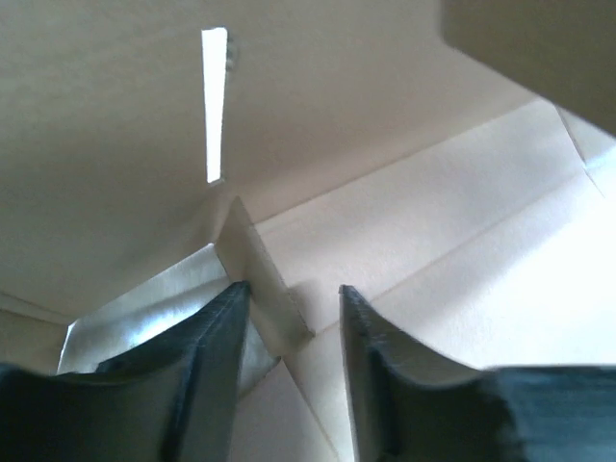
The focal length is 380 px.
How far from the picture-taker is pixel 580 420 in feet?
0.100

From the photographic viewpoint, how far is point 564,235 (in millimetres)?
232

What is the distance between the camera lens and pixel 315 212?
192mm

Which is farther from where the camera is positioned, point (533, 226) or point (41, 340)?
point (533, 226)

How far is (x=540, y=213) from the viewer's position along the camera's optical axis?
0.756 feet

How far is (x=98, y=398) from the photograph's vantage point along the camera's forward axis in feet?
0.147

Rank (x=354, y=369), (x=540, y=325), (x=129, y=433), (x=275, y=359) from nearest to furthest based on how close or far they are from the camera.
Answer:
(x=129, y=433), (x=354, y=369), (x=275, y=359), (x=540, y=325)

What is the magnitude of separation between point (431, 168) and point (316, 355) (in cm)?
12.5

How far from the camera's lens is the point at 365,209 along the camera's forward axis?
0.200 metres

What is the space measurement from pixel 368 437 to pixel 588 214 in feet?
0.787

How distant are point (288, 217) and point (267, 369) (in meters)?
0.072

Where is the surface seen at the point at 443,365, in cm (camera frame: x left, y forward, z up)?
(-2.6, 7.5, -2.6)

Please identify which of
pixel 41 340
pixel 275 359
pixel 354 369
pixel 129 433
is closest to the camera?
pixel 129 433

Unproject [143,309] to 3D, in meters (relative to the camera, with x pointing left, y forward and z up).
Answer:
(0.071, 0.155, -0.031)

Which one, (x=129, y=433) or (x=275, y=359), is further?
(x=275, y=359)

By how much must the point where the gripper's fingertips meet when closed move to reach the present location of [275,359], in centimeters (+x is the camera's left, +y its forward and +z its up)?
(0.9, 1.5, -3.0)

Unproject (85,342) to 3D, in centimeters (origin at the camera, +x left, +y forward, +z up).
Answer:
(9.0, 14.7, -4.3)

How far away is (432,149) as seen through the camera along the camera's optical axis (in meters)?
0.222

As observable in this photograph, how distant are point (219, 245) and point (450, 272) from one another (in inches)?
4.76

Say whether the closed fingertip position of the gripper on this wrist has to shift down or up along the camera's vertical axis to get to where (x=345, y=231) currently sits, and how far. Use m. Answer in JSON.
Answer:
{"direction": "up", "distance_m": 0.026}

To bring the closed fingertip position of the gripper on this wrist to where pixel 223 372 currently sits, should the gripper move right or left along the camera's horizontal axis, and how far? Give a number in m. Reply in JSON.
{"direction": "left", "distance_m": 0.018}

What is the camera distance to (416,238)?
20.2 cm

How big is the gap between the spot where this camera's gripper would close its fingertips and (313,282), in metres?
0.032

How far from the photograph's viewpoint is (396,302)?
18.6cm

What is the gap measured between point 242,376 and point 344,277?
6.5 cm

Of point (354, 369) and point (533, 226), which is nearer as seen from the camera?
point (354, 369)

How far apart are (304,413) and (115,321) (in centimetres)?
8.7
